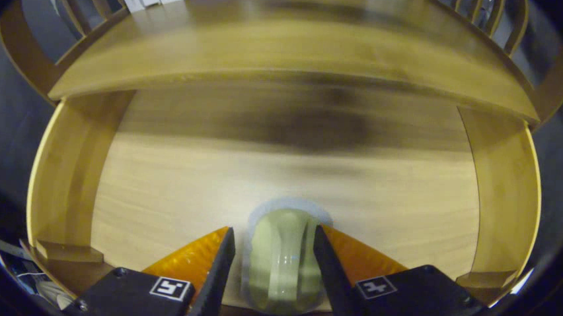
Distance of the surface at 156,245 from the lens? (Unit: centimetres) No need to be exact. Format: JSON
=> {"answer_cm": 17}
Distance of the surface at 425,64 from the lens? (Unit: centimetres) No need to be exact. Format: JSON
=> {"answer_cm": 11}
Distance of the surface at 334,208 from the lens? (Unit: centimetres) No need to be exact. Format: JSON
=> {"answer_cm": 19}
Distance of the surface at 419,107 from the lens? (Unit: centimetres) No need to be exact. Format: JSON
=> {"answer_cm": 24}
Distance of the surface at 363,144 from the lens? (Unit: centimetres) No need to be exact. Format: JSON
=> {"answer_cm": 22}
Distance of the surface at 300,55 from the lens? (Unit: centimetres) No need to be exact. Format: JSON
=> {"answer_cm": 11}
